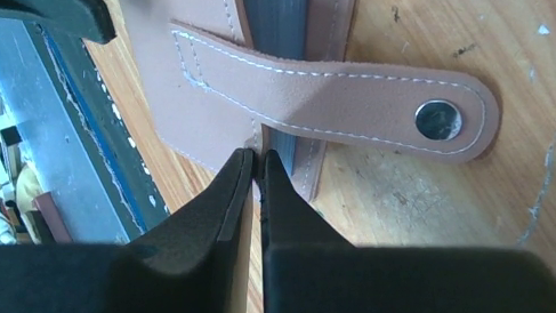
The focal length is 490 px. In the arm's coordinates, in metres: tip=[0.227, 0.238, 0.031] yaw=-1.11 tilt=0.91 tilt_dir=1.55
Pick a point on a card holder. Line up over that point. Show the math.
Card holder: at (236, 90)
Where the gripper would land: (304, 135)
Offset right in the image ≈ 0.002 m
Offset up in the image ≈ 0.027 m
Image right, in the arm's axes = (cos(yaw), sin(yaw)) = (cos(-1.11), sin(-1.11)) = (0.445, -0.896)
Image up, in the arm's axes = (-sin(yaw), cos(yaw)) = (0.896, 0.445)
Move = offset right * image right + offset up * image up = 0.002 * (0.445, -0.896) + 0.027 * (0.896, 0.445) = (0.025, 0.010) m
New position = tip + move = (0.227, 0.238) + (0.025, 0.010) = (0.252, 0.248) m
Length of the move = sqrt(0.025^2 + 0.010^2) = 0.027 m
Lined up before moving (within 0.02 m)? 0.027 >= 0.02, so no
